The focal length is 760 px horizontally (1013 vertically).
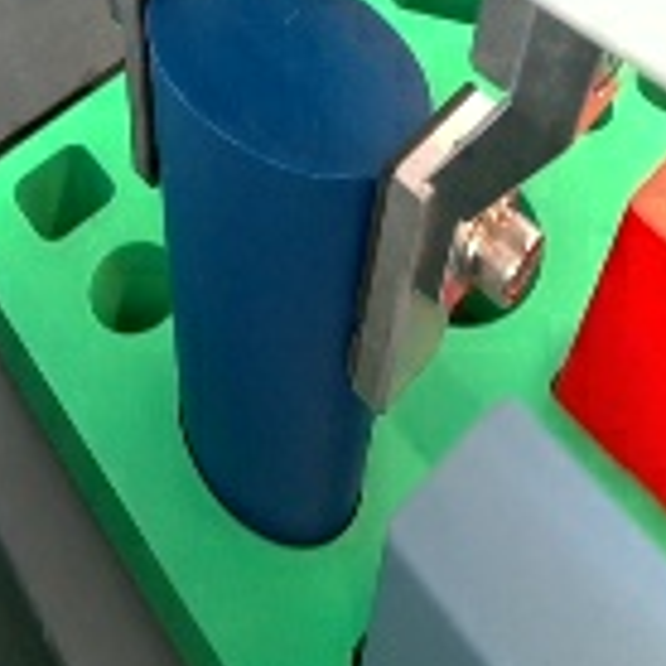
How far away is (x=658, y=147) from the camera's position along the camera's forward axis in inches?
9.80

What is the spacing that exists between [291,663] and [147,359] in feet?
0.244

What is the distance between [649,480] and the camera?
18.7 centimetres

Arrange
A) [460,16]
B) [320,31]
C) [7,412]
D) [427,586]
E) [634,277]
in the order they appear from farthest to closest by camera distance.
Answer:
[460,16] > [7,412] > [634,277] > [320,31] > [427,586]

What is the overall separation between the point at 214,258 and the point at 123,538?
8.9 centimetres

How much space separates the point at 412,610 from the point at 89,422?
0.100 m

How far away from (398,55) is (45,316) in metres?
0.117

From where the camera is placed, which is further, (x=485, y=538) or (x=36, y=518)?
(x=36, y=518)

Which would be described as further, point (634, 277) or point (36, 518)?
point (36, 518)

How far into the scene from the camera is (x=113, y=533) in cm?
21.0

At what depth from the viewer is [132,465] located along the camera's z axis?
0.607 feet

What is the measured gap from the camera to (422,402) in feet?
0.652

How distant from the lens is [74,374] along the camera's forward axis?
19.7 centimetres

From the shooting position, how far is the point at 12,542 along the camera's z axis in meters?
0.223

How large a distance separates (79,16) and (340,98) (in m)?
0.233

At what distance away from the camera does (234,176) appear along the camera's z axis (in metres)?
0.123

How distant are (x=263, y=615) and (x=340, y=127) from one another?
85mm

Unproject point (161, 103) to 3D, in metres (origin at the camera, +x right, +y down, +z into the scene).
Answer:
(-0.030, -0.030, 0.132)

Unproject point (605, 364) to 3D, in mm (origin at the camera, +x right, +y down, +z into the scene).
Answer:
(62, 6, 184)

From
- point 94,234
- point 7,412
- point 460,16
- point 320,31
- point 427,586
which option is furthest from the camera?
point 460,16

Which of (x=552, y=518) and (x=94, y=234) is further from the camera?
(x=94, y=234)

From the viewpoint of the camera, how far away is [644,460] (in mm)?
186

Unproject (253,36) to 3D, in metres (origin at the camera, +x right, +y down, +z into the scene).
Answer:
(-0.015, -0.040, 0.138)
